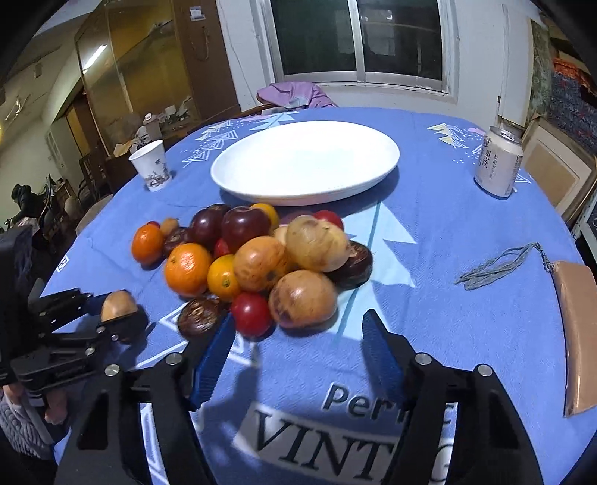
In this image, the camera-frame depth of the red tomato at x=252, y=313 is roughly 6 in.
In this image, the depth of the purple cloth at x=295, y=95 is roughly 37 in.
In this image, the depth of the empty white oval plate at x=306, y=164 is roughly 12 in.
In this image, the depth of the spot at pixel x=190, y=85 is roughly 34 in.
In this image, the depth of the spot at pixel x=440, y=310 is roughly 6 in.
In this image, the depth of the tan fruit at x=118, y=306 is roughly 6 in.
